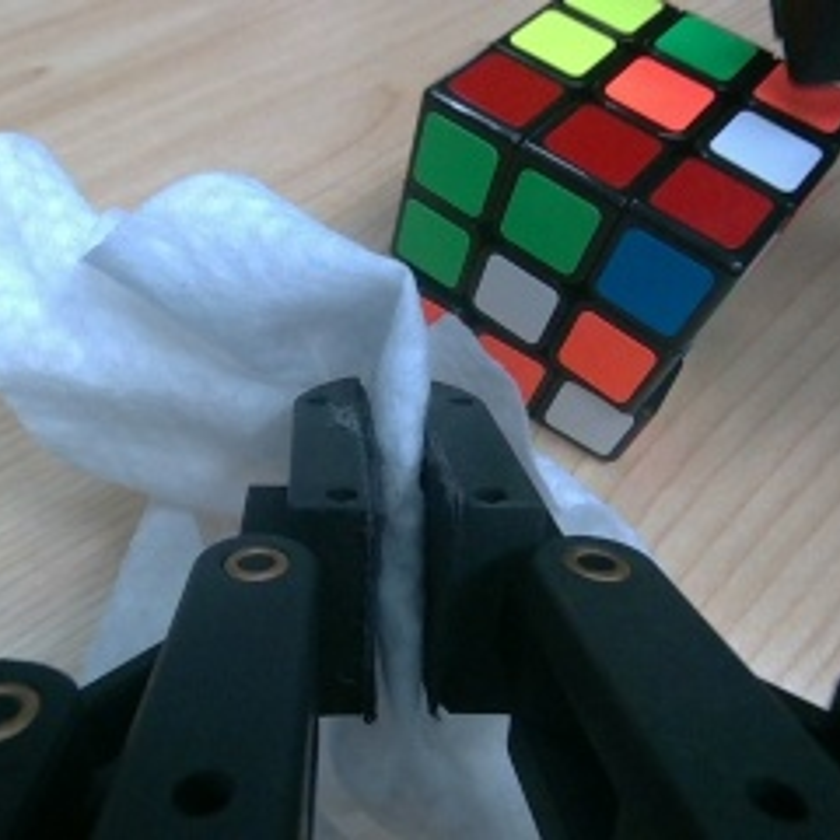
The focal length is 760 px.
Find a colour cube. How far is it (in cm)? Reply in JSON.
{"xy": [628, 148], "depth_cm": 11.5}
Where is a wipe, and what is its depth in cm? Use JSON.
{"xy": [159, 316], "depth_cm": 8.6}
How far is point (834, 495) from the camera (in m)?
0.152
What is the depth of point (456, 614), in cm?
7.0
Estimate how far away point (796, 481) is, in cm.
15.3
